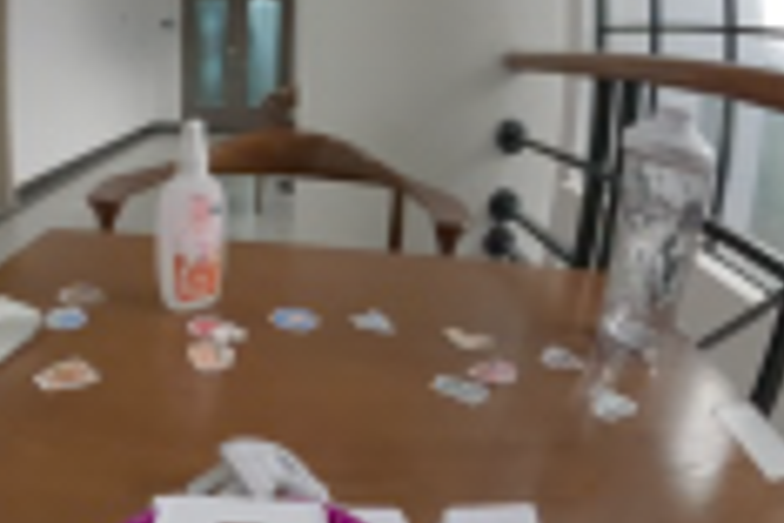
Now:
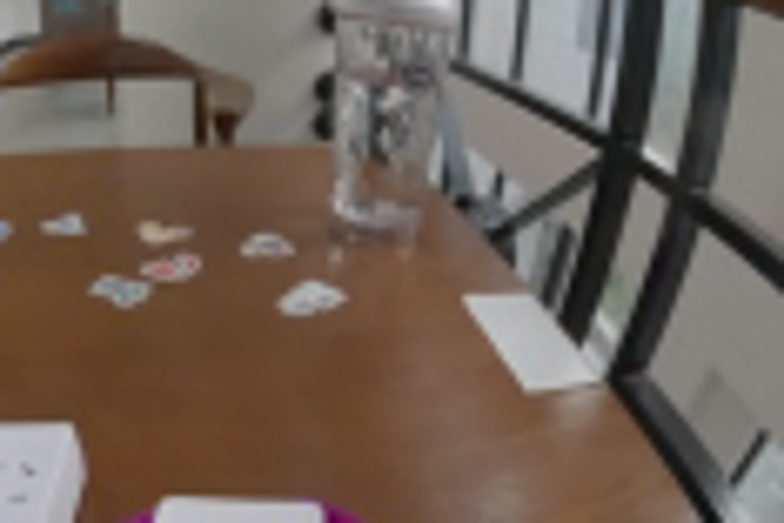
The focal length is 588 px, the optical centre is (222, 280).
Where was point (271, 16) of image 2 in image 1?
[454, 130]
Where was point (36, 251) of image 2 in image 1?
[355, 343]
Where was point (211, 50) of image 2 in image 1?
[403, 160]
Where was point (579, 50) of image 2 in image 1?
hidden
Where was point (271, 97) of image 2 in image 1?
hidden
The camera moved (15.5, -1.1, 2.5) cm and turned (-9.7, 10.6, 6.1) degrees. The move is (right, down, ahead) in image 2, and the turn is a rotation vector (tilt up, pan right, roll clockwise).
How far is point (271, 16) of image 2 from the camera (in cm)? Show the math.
Same point in image 1: (454, 130)
Lens distortion: too large to triangulate
Depth: about 133.6 cm
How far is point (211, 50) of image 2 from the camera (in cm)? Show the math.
Same point in image 1: (403, 160)
Lens distortion: too large to triangulate
Depth: about 140.6 cm
